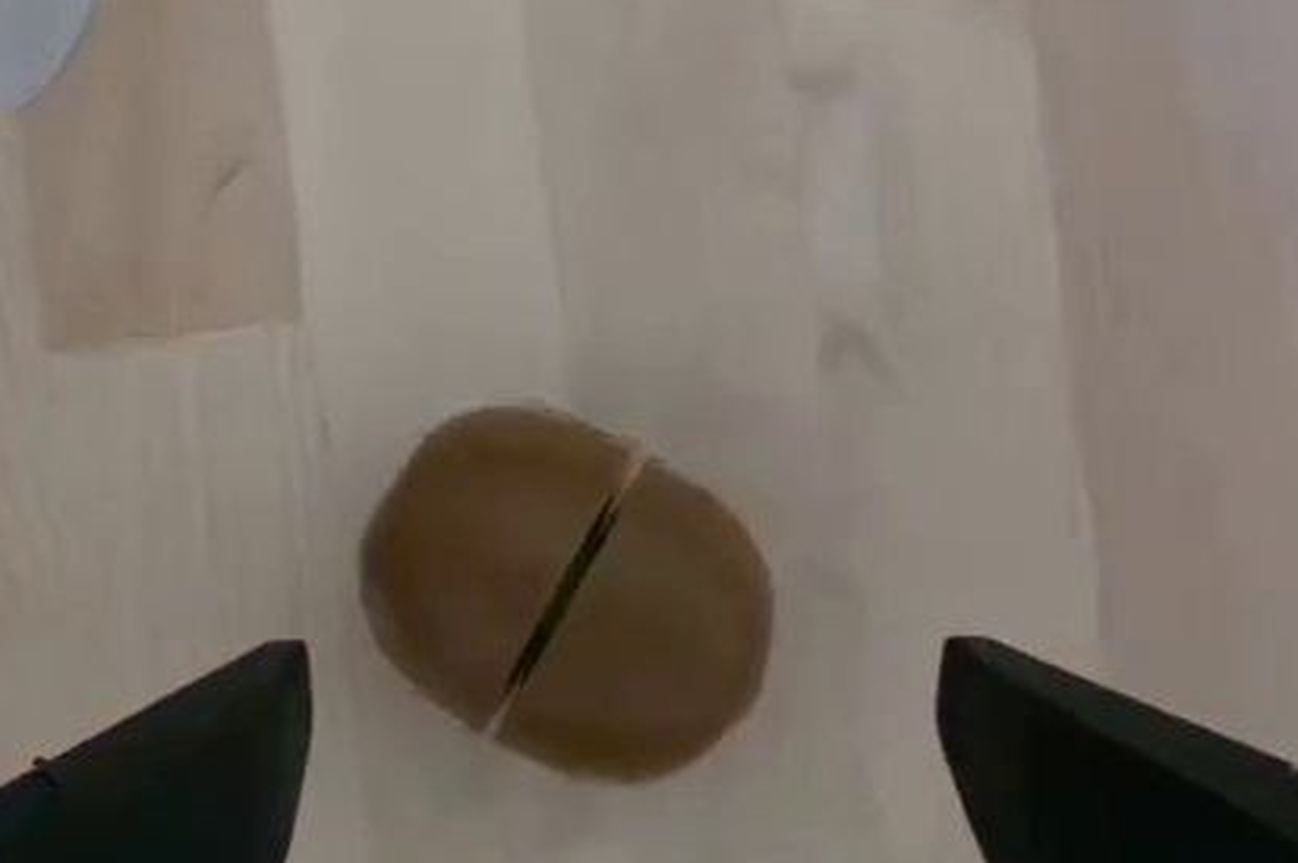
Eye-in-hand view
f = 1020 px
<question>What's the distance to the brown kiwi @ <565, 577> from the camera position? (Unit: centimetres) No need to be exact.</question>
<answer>around 15 centimeters</answer>
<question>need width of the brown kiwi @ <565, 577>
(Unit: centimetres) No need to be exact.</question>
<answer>around 7 centimeters</answer>
